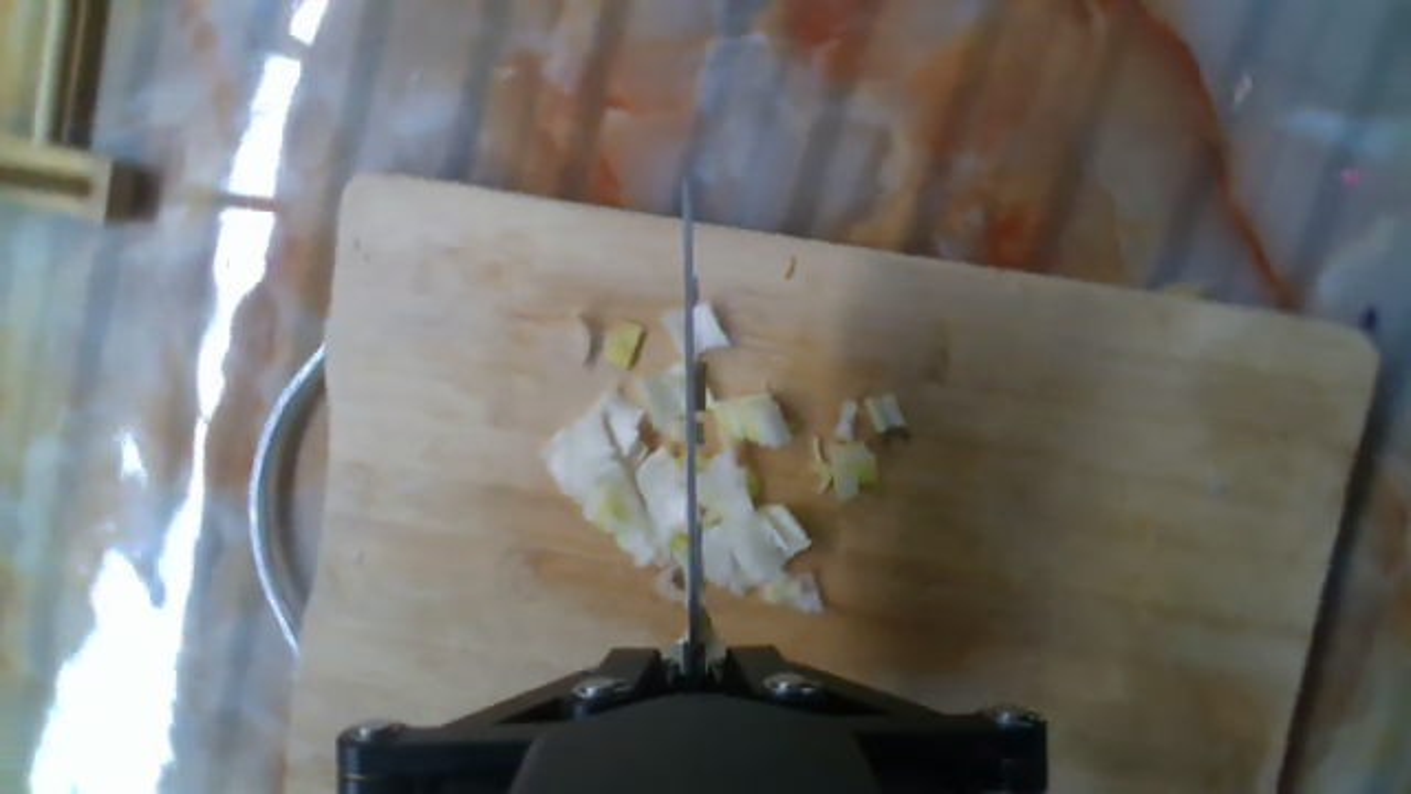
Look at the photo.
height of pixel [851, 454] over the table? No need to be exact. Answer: ~1in
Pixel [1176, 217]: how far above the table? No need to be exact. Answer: ~0in
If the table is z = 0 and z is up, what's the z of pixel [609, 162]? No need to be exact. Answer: ~0in
